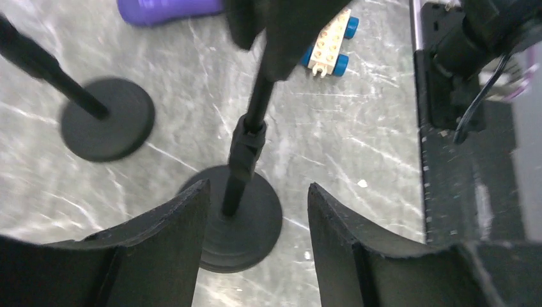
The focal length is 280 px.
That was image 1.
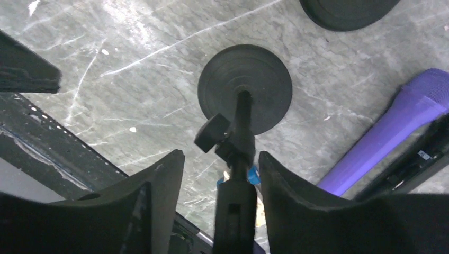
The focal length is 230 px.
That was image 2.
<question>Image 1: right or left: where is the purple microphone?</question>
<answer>left</answer>
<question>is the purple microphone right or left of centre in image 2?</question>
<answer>right</answer>
